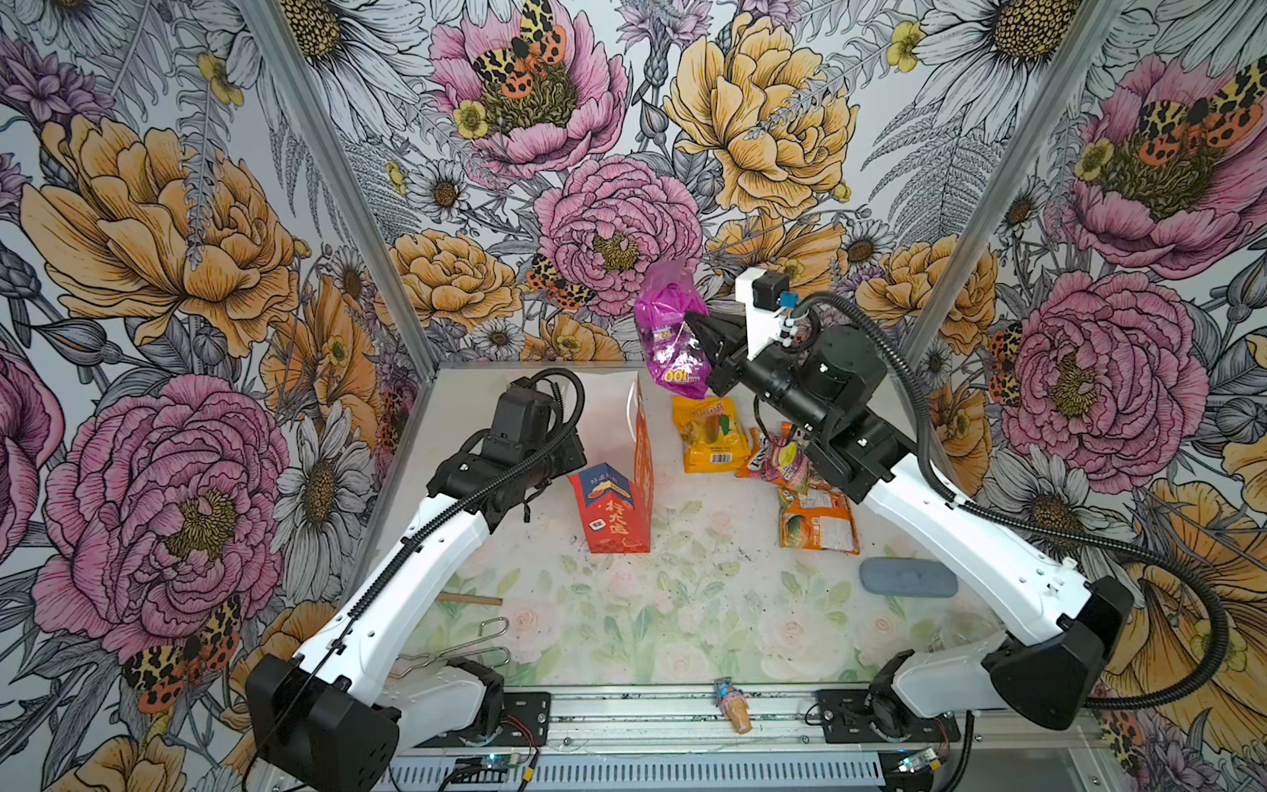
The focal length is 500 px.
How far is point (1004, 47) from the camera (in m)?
0.78
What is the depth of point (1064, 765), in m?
0.74
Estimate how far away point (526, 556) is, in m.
0.93
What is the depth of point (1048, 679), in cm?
41.5
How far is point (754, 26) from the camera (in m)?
0.76
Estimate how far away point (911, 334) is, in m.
1.21
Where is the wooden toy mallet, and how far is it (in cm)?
(445, 596), 87.1 cm
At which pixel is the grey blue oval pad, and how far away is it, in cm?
(872, 571), 89.6 cm
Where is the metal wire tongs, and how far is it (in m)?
(444, 654), 0.814 m
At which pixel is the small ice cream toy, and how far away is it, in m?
(734, 704), 0.742 m
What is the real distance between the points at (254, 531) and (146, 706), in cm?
22.3
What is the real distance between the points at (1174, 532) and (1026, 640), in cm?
41.7
